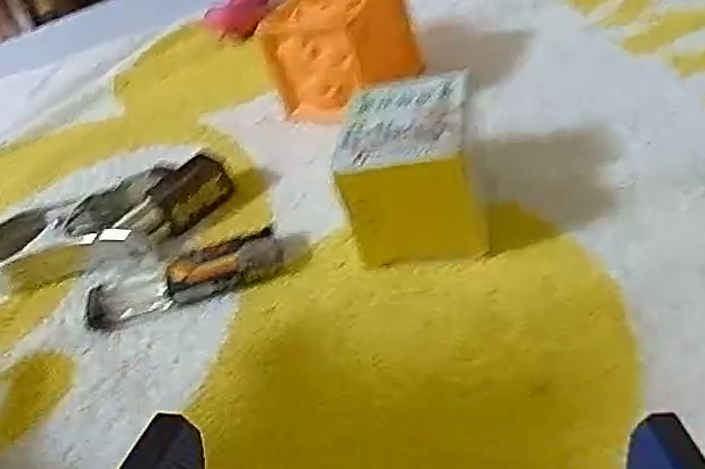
To list the clamp after the orange cube near 343,44 when naming things across the image from one edge to the other, which edge, right or left, do you begin at?
Right.
Is it false that the clamp sits left of the photo's centre?
No.
With y pointing up, when moving the mouse from the orange cube near 343,44 to the clamp, is the vertical offset negative or positive?
Negative.
